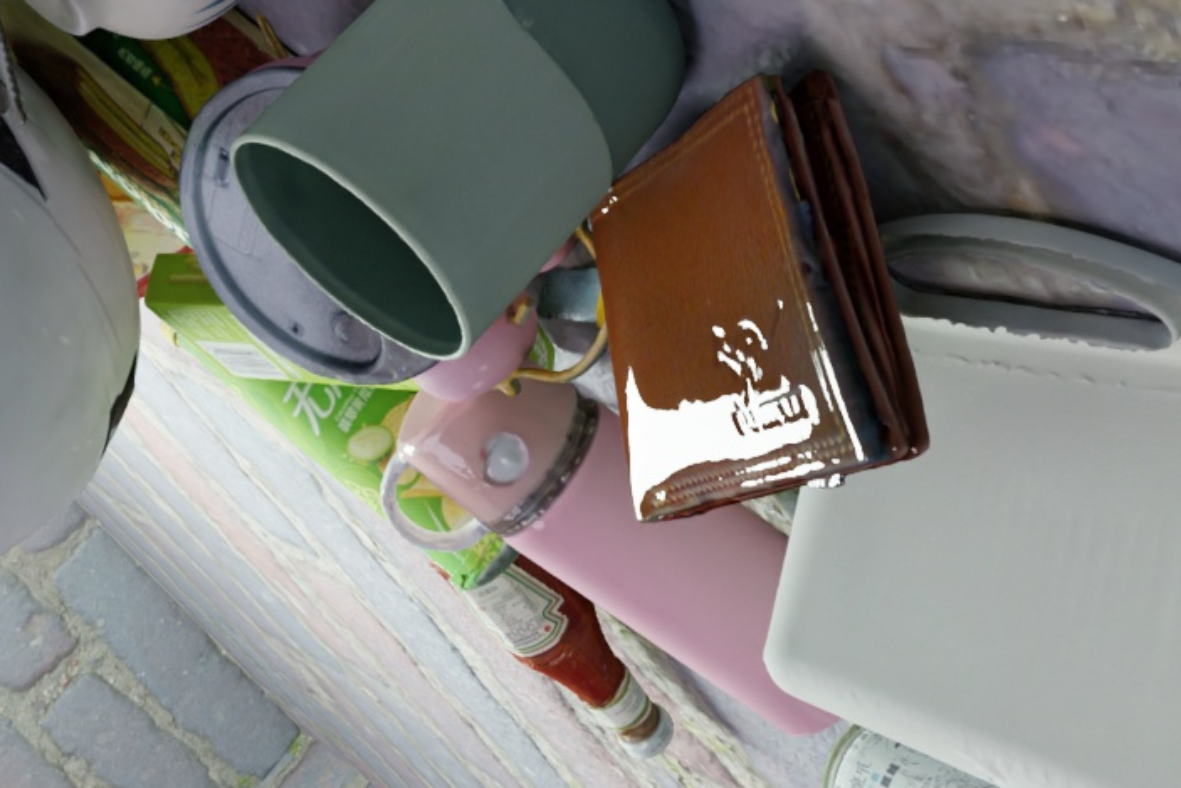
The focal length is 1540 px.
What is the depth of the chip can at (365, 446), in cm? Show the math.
Opposite edges: (177, 332), (474, 589)
Actual size parallel to the image plane ~ 20.6 cm
Apparent size = sqrt((474 - 177)**2 + (589 - 332)**2) = 393 px
Depth = focal length * actual size / apparent size = 1540 * 20.6 / 393 = 80.7 cm
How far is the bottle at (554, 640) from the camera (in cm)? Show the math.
Opposite edges: (487, 568), (666, 748)
Actual size parallel to the image plane ~ 14.8 cm
Apparent size = sqrt((666 - 487)**2 + (748 - 568)**2) = 254 px
Depth = focal length * actual size / apparent size = 1540 * 14.8 / 254 = 89.7 cm
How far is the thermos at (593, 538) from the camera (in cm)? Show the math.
Opposite edges: (387, 500), (833, 723)
Actual size parallel to the image plane ~ 19.4 cm
Apparent size = sqrt((833 - 387)**2 + (723 - 500)**2) = 499 px
Depth = focal length * actual size / apparent size = 1540 * 19.4 / 499 = 59.9 cm
